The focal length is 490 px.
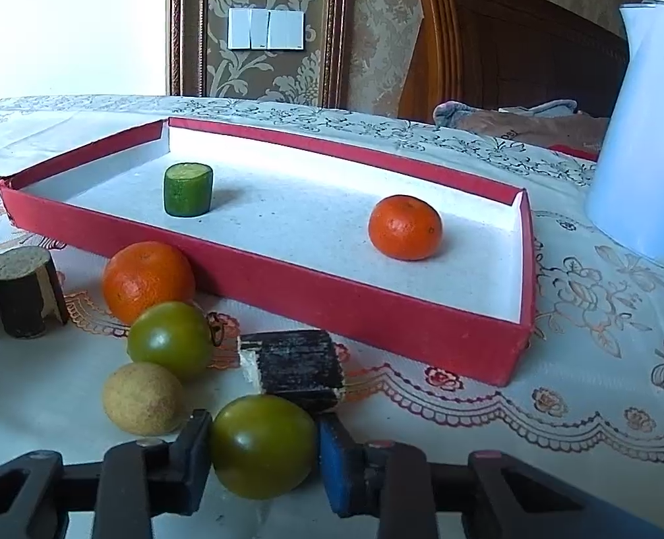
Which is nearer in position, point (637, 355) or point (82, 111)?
point (637, 355)

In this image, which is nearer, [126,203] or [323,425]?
[323,425]

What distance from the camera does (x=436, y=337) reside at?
20.8 cm

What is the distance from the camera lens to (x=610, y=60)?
1.719 meters

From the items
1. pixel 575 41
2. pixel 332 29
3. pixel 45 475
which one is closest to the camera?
pixel 45 475

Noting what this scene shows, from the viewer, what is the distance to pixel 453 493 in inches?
3.30

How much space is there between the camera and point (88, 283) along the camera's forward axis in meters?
0.242

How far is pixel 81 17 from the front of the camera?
778mm

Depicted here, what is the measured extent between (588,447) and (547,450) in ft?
0.073

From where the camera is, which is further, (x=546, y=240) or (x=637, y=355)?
(x=546, y=240)

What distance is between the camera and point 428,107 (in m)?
1.209

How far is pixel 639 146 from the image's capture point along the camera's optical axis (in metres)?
0.365

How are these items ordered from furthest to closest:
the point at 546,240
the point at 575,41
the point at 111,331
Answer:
1. the point at 575,41
2. the point at 546,240
3. the point at 111,331

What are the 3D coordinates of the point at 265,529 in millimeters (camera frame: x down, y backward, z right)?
(81, -138, -19)

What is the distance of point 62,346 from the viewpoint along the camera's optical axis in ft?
0.643

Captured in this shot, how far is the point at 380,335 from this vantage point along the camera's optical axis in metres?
0.218

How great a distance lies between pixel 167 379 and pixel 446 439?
0.108 m

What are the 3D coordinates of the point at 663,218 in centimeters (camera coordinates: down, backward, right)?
(-4.9, -35.8, 29.3)

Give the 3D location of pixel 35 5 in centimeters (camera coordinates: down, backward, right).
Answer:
(-52.6, -71.9, -54.4)

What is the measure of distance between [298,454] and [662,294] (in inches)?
12.71

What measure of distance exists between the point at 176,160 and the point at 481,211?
25.9 cm

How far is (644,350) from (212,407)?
244 millimetres

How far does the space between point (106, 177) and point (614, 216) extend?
0.441 meters
